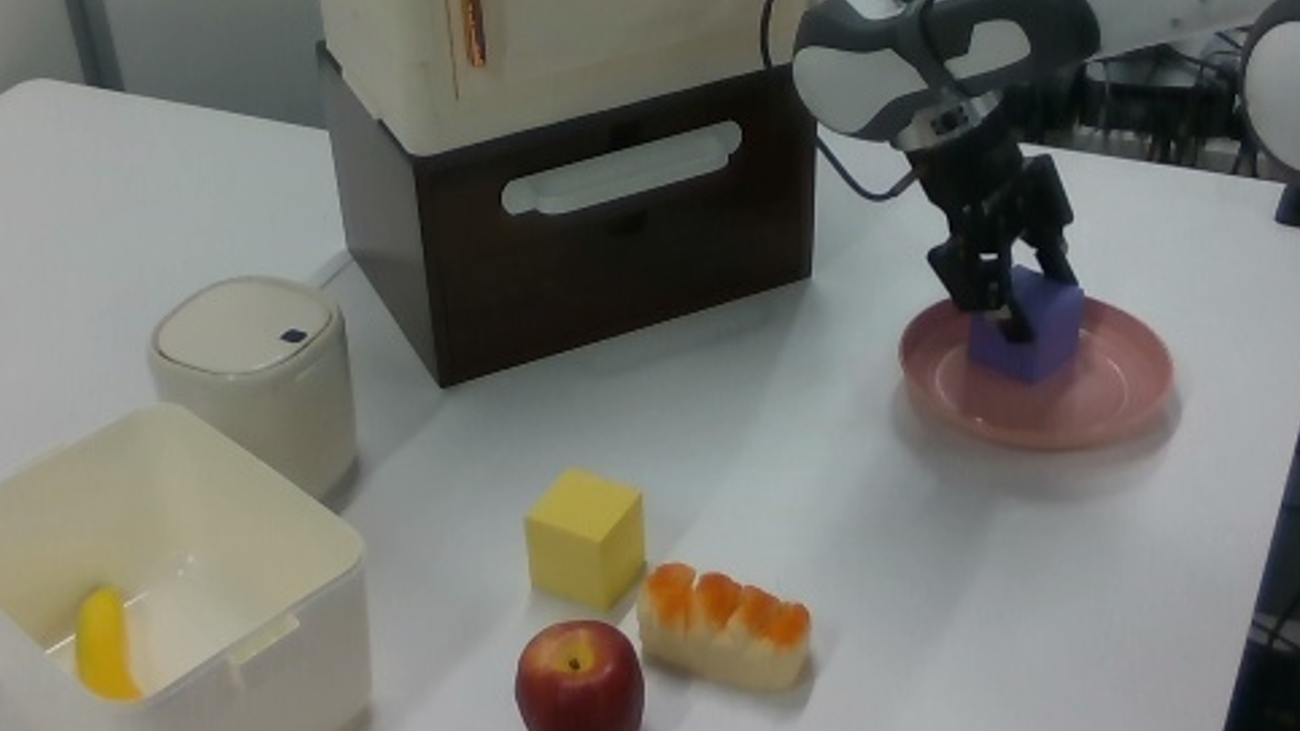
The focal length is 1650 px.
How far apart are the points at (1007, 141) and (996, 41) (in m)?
0.28
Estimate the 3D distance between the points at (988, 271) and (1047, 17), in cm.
36.3
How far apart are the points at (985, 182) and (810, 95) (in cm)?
19.3
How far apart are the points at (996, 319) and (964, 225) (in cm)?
8.1
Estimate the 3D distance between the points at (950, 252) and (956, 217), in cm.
3.2
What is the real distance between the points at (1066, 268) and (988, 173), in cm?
13.2
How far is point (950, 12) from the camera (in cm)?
95.3
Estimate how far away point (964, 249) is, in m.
1.20
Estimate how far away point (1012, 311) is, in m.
1.23
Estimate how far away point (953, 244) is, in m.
1.21
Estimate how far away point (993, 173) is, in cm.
119.5
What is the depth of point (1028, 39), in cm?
91.7
